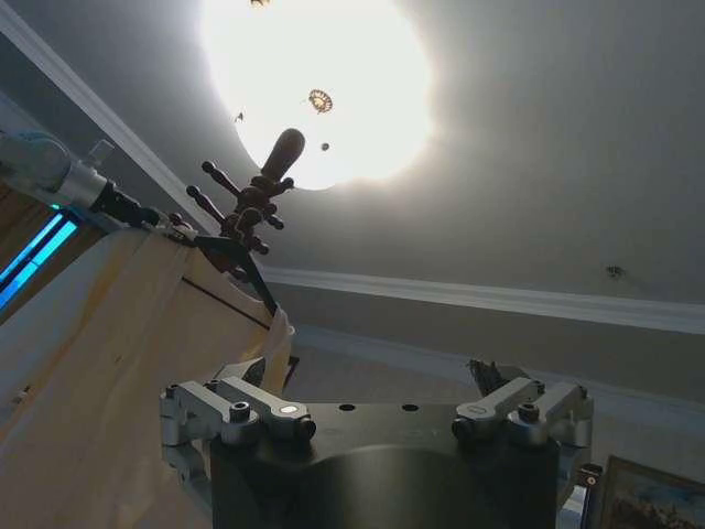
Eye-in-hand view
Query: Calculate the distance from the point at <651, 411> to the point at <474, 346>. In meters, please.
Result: Around 1.29m.
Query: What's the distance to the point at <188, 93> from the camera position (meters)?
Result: Close to 2.64m.
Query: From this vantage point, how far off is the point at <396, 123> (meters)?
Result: Depth: 2.11m.
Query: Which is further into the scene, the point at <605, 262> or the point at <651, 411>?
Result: Probably the point at <651, 411>.
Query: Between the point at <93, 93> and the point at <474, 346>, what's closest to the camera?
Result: Looks like the point at <93, 93>.
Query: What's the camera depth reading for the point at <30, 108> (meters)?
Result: I'd say 3.42m.
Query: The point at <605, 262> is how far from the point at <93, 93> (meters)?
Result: Estimated: 3.56m.
